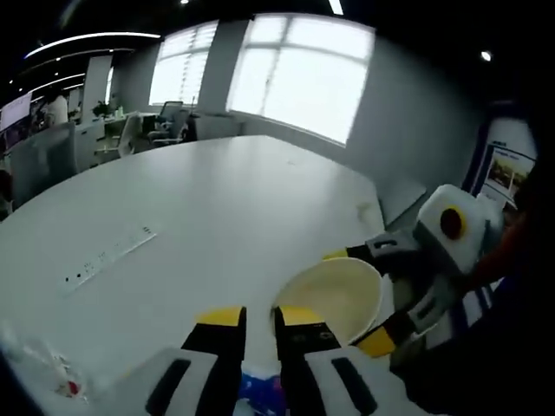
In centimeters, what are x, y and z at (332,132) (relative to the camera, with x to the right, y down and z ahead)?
(71.5, -100.4, 187.8)

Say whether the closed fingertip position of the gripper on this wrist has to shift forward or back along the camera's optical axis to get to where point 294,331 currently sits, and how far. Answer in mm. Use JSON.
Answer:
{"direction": "back", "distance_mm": 46}

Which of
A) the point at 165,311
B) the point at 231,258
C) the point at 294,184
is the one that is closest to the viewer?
the point at 165,311

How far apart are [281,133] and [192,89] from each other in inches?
73.89

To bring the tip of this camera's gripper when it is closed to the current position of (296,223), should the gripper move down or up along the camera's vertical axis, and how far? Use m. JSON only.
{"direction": "up", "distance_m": 0.039}

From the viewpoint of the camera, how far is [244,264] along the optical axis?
1.146 feet

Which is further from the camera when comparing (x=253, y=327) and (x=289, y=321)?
(x=253, y=327)

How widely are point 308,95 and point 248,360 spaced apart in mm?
2322

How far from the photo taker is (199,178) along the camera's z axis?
22.93 inches

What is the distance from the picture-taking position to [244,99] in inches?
83.96

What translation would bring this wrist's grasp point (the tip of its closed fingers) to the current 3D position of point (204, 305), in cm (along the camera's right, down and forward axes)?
(-10.6, 9.1, 13.9)

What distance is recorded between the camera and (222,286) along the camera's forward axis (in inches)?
11.84

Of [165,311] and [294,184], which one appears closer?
[165,311]

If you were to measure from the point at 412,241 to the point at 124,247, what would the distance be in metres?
0.48

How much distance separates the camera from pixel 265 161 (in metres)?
0.82

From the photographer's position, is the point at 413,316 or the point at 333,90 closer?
the point at 413,316

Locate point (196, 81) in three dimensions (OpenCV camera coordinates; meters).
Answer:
(-1.240, -2.286, 2.252)

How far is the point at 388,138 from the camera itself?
1.54 meters

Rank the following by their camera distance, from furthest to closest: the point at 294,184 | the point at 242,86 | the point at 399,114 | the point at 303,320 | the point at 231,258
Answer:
the point at 242,86 → the point at 399,114 → the point at 294,184 → the point at 231,258 → the point at 303,320

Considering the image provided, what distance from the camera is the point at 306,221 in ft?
1.67

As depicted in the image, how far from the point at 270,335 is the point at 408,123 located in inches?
85.79

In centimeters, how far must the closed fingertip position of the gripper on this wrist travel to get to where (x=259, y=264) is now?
23.8

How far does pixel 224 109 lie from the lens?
7.506 feet

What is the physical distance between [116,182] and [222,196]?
416 mm

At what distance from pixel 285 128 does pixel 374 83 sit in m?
1.23

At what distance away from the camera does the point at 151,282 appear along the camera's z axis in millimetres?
265

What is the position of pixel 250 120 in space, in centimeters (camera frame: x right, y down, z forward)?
(-27.7, -131.7, 221.8)
